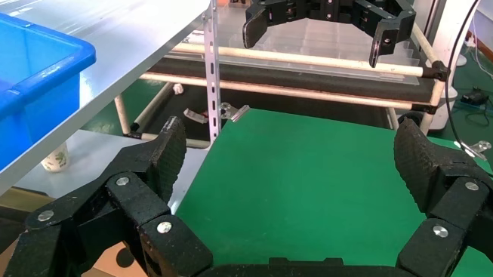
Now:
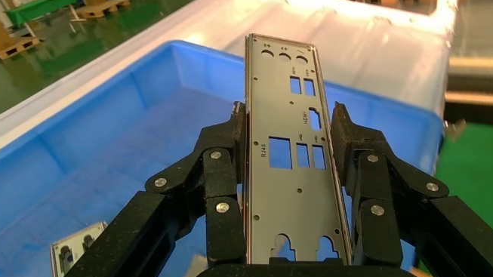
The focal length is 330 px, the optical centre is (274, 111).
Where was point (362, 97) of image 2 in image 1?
[12, 24]
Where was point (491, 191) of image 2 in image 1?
[251, 164]
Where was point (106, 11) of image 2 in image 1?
out of view
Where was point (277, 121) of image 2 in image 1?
out of view
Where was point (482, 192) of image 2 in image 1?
[244, 165]
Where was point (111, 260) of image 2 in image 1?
on the gripper
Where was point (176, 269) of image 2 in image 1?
out of view
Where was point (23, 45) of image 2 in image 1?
out of view
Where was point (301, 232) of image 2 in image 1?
out of view
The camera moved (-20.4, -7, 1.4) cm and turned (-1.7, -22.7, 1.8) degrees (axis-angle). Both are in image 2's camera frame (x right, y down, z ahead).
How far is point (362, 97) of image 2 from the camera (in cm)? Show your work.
Same point in image 1: (12, 24)
Lens distortion: small
With the camera's turn undone = (12, 24) rotated by (1.7, 22.7, -1.8) degrees = (178, 36)
Parallax in x = 178 − 362 = -184 px
Pixels from centre = 178 − 274 = -96 px
Depth = (focal length × move right − pixels from centre × move ahead) / parallax = (330 × (-20.4) − (-96) × 1.4) / (-184) = (-6732 − (-134.4)) / (-184) = -6597.6 / (-184) = 35.9 cm
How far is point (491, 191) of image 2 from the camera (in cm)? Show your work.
Same point in image 1: (251, 164)
Lens distortion: small
With the camera's turn undone = (251, 164) rotated by (1.7, 22.7, -1.8) degrees = (387, 155)
Parallax in x = 387 − 491 = -104 px
Pixels from centre = 387 − 274 = 113 px
Depth = (focal length × move right − pixels from centre × move ahead) / parallax = (330 × (-20.4) − 113 × 1.4) / (-104) = (-6732 − 158.2) / (-104) = -6890.2 / (-104) = 66.3 cm
